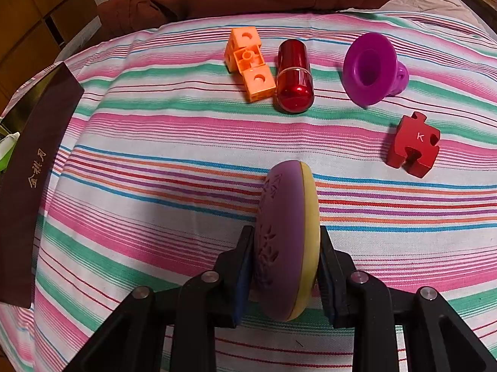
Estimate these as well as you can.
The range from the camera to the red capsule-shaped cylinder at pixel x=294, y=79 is 15.1 centimetres.
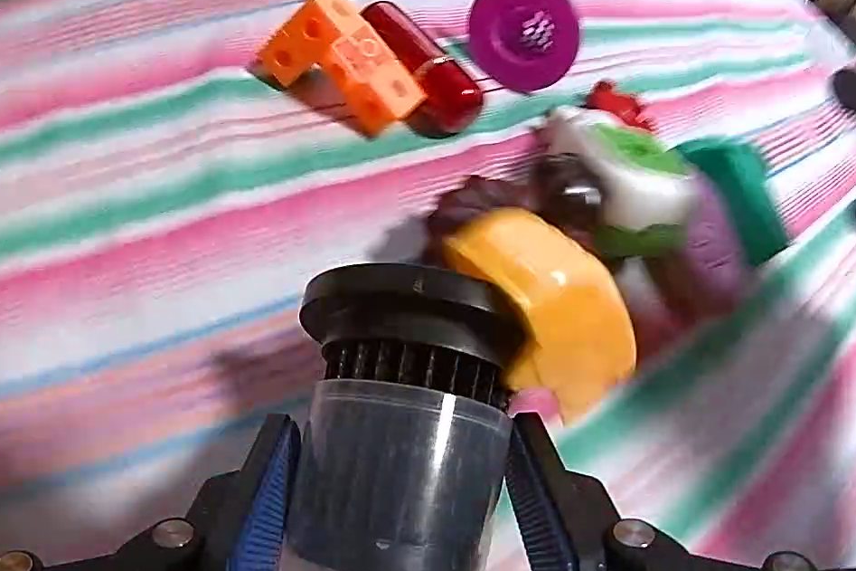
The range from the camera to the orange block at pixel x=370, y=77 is 20.5 centimetres.
